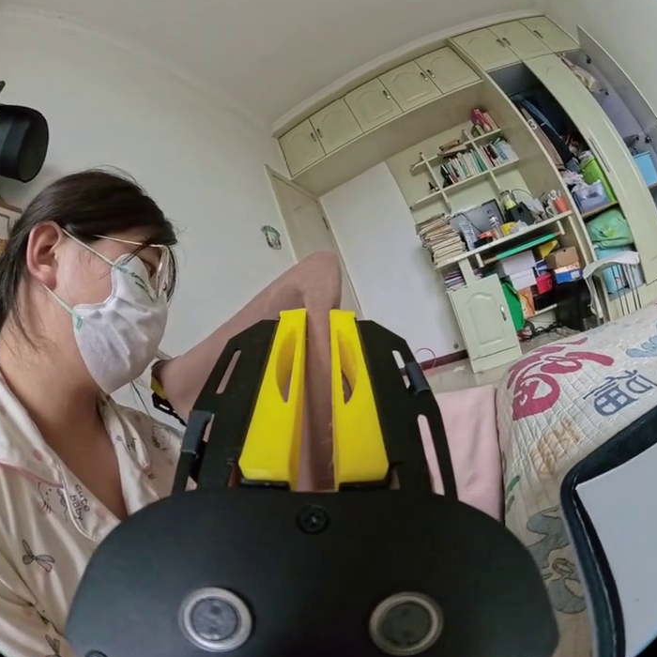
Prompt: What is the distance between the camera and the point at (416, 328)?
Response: 3542 millimetres.

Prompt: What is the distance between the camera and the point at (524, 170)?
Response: 2381 millimetres.

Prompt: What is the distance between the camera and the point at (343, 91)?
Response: 2691 millimetres.

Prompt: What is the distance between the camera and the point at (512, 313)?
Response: 2463 millimetres.

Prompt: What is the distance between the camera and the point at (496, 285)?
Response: 2342 millimetres.

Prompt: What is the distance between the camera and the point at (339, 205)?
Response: 3825 millimetres.

